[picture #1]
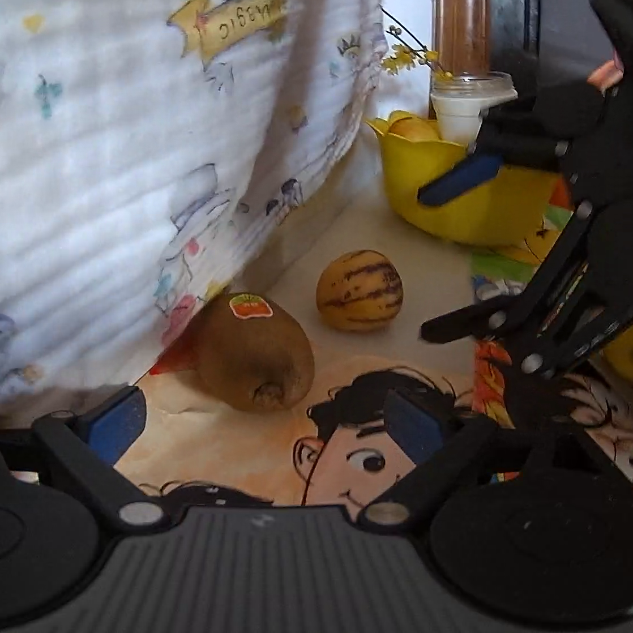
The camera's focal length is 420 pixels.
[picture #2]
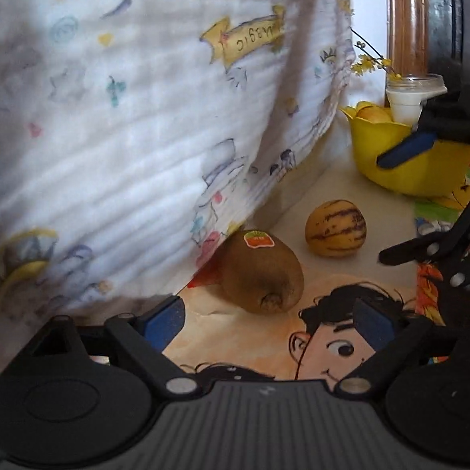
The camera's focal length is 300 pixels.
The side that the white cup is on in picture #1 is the right.
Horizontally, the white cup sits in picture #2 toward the right.
